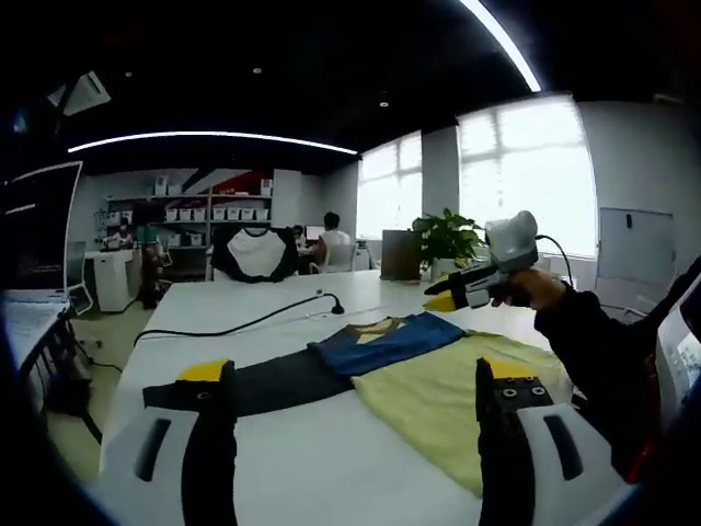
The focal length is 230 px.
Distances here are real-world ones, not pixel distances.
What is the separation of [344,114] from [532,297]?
142.35 inches

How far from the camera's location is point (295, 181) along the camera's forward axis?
5.22 meters

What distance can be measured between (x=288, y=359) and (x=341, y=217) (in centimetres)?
492.4

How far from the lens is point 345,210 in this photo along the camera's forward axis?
501.2 centimetres

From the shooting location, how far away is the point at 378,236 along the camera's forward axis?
417.9 cm

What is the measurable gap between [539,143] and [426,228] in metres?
2.06

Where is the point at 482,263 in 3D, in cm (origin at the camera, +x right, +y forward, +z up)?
(19.9, 33.2, -0.6)

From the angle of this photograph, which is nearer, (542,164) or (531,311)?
(531,311)

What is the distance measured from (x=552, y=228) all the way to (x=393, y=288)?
2057 mm

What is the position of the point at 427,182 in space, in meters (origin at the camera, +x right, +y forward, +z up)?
(0.997, 3.083, 1.113)

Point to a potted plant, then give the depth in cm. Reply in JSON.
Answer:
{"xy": [447, 232], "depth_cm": 104.2}

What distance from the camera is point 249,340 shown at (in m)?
0.42

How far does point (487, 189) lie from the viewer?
2.34m

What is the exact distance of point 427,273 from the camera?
49.95 inches

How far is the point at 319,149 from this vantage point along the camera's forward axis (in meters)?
4.63

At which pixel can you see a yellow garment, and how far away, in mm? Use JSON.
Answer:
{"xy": [438, 389], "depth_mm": 285}

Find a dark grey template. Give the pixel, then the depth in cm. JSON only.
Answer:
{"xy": [274, 378], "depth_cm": 30.2}

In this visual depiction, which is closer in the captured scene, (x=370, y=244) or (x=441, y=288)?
(x=441, y=288)

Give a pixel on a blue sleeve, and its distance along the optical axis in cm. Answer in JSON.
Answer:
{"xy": [389, 342], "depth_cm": 44.2}

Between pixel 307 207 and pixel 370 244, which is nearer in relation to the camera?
pixel 370 244

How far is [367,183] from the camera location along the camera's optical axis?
14.335 ft
